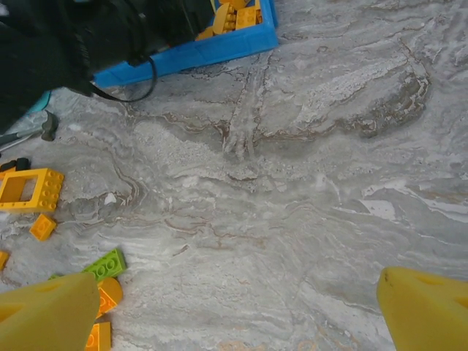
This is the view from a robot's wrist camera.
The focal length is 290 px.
> Taking the blue tray near <251, 40> as the reference point, is the lime green plastic brick near <110, 266> to the right or to the left in the picture?
left
> Should the gripper go up or down in the frame to retreat from the blue tray near <251, 40>?
down
> In the image, should the blue tray near <251, 40> move up or down to reach the lime green plastic brick near <110, 266>?
down
